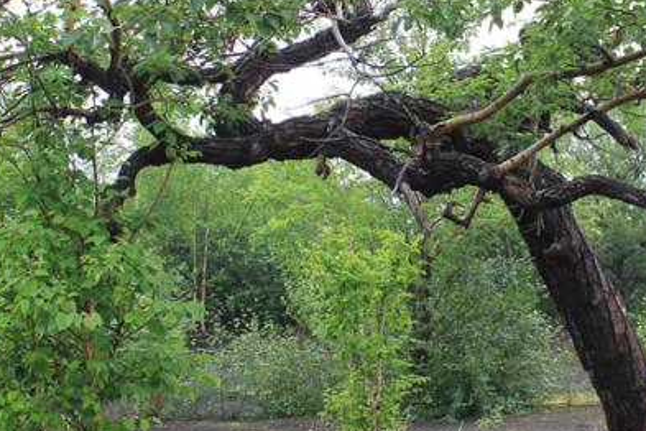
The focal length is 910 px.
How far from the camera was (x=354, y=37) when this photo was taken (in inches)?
178

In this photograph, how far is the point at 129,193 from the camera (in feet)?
13.9

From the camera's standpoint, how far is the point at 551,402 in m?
11.2

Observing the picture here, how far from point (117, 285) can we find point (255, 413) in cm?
832

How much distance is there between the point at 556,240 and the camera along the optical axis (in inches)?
190

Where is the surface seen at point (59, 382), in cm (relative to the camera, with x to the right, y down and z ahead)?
(-104, 66, 375)

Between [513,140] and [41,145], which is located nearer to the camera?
[41,145]

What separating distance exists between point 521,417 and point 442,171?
239 inches

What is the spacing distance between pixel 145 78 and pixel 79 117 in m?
0.35

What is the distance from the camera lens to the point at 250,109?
185 inches

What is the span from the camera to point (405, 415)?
362 inches

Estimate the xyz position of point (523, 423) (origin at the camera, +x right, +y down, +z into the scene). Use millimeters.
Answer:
(2014, 2074, 9216)

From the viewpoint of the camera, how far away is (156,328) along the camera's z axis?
371 centimetres

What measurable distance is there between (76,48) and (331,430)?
628 centimetres

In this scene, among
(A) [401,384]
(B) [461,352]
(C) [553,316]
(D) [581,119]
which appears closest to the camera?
(D) [581,119]

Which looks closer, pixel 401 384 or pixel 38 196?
pixel 38 196

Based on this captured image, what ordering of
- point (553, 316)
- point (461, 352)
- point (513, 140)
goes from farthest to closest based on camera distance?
point (553, 316) → point (461, 352) → point (513, 140)

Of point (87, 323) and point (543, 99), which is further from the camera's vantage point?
point (543, 99)

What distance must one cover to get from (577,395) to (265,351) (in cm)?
399

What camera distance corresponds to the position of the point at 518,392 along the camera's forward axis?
33.8 feet

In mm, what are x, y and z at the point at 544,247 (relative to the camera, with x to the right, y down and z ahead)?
(1188, 171, 4841)

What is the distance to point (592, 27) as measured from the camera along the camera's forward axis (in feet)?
10.4

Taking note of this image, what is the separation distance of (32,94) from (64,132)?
0.70ft
